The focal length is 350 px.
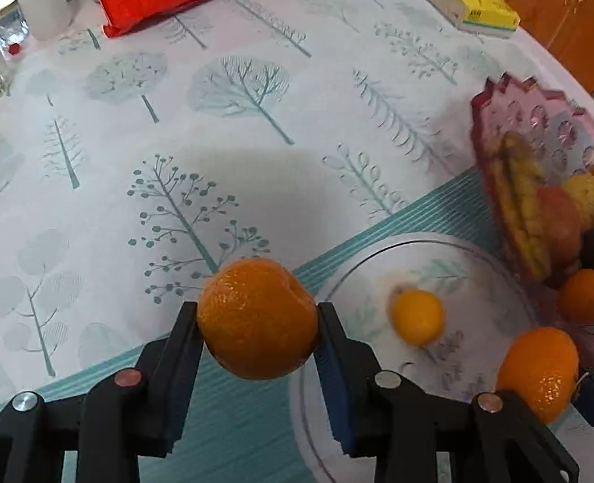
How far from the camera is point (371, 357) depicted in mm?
93

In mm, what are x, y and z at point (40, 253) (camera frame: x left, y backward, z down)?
(178, -198, 11)

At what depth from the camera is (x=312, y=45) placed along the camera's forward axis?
328 millimetres

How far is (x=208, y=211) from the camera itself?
23.1cm

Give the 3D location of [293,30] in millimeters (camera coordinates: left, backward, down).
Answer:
(-2, -339, -232)

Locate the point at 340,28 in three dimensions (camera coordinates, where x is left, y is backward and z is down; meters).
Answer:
(-0.058, -0.353, -0.246)

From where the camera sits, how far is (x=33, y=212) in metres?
0.21

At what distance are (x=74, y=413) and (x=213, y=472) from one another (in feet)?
0.43

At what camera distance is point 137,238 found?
215 millimetres

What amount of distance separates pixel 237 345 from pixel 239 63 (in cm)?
29.0

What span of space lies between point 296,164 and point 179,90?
0.423ft

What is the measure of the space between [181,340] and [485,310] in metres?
0.22

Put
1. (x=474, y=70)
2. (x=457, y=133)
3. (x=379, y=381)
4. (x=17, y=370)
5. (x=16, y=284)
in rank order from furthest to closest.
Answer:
(x=474, y=70) > (x=457, y=133) > (x=16, y=284) > (x=17, y=370) > (x=379, y=381)

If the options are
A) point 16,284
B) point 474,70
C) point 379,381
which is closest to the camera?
point 379,381

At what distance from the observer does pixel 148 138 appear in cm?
25.1

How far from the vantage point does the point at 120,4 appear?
10.74 inches

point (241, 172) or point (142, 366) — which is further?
point (241, 172)

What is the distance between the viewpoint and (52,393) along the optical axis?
0.16m

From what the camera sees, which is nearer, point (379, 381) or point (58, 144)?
point (379, 381)

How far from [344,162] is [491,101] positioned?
13.8 centimetres

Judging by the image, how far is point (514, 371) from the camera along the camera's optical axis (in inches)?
4.52

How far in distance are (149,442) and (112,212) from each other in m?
0.20

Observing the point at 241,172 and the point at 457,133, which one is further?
the point at 457,133
